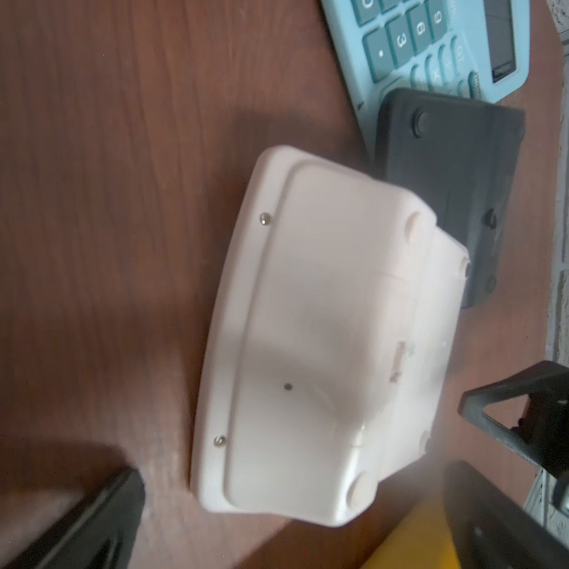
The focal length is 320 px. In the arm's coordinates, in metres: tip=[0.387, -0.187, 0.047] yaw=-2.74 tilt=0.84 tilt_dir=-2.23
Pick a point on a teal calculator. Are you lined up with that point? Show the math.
Teal calculator: pixel (429, 43)
Where the gripper would land if it went straight down: (257, 448)
Offset right in the image: about 0.108 m
Offset up in the image: about 0.163 m
Image right, in the arm's axes = (cos(yaw), sin(yaw)) = (cos(-2.74), sin(-2.74)) = (-0.920, -0.391)
Image up, in the arm's axes = (-sin(yaw), cos(yaw)) = (0.391, -0.920)
Move = offset right * image right + offset up * image up = 0.108 * (-0.920, -0.391) + 0.163 * (0.391, -0.920) = (-0.036, -0.192) m
Goal = tip + move = (0.387, -0.187) + (-0.036, -0.192) = (0.351, -0.379) m
Distance to move = sqrt((-0.036)^2 + (-0.192)^2) = 0.195 m
Lined up (within 0.02 m)? 0.195 >= 0.02, so no
